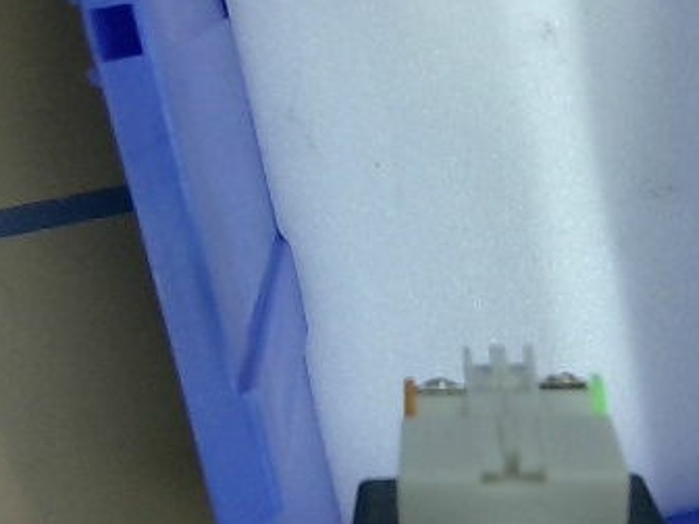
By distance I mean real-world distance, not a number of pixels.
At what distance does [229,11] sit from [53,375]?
149 mm

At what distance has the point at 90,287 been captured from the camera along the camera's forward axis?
1.173 feet

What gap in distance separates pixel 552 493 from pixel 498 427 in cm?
1.7

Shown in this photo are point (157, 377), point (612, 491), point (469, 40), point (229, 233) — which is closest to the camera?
point (612, 491)

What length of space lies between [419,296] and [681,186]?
10.5cm

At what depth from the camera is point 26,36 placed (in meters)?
0.331

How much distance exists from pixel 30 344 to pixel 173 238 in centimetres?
16.7

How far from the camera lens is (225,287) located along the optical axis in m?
0.240

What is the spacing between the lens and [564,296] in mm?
356

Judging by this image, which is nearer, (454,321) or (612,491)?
(612,491)

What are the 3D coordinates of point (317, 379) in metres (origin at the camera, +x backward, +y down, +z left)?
(-0.364, 0.043, 0.012)

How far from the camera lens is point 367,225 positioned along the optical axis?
34.7cm

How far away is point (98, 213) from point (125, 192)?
12 mm

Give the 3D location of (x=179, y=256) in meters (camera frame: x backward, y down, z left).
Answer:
(-0.221, -0.001, 0.038)

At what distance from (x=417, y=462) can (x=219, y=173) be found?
0.131 metres

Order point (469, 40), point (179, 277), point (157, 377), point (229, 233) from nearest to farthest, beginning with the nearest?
1. point (179, 277)
2. point (229, 233)
3. point (469, 40)
4. point (157, 377)

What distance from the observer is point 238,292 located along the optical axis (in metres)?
0.254

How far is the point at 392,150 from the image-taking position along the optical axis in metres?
0.340

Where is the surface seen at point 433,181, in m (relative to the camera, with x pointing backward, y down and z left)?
(-0.343, -0.029, -0.030)

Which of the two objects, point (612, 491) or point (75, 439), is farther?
point (75, 439)

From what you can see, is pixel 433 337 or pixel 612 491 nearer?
pixel 612 491

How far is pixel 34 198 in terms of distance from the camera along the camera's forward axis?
1.139ft

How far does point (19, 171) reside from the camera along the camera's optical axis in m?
0.344
